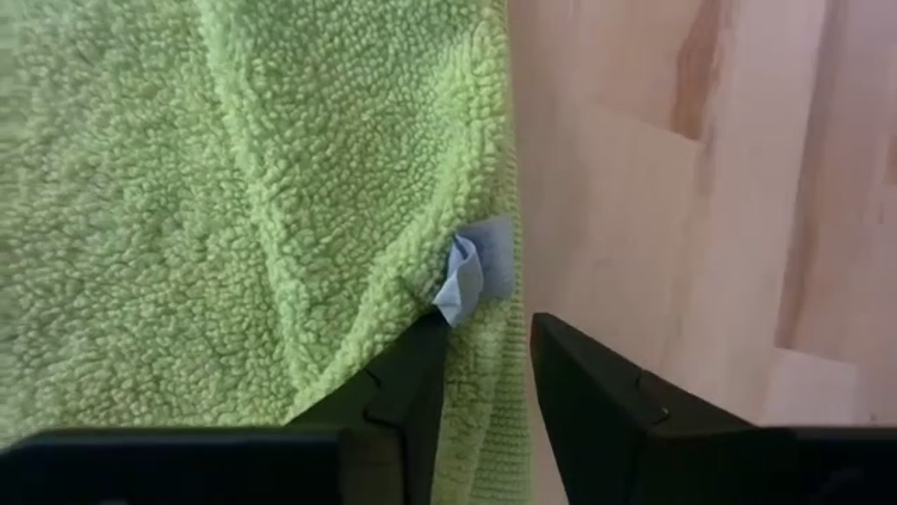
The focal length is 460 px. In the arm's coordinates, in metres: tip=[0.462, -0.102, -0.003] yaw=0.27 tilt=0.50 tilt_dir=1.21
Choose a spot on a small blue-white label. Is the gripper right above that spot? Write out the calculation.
Small blue-white label: at (461, 277)
Spot straight below the gripper: (493, 336)
Error right in the image ≈ -0.011 m
Error up in the image ≈ 0.013 m
Image right, in the arm's axes = (cos(yaw), sin(yaw)) = (cos(0.27), sin(0.27)) = (0.964, 0.267)
Image up, in the arm's axes = (-sin(yaw), cos(yaw)) = (-0.267, 0.964)
Move = error right · image right + error up · image up = -0.011 · (0.964, 0.267) + 0.013 · (-0.267, 0.964) = (-0.014, 0.010) m
Target = tip + move = (0.462, -0.102) + (-0.014, 0.010) = (0.448, -0.092) m
Length of the move = √((-0.014)² + 0.010²) = 0.017 m
Lined up (within 0.02 m)? 0.017 < 0.02, so yes
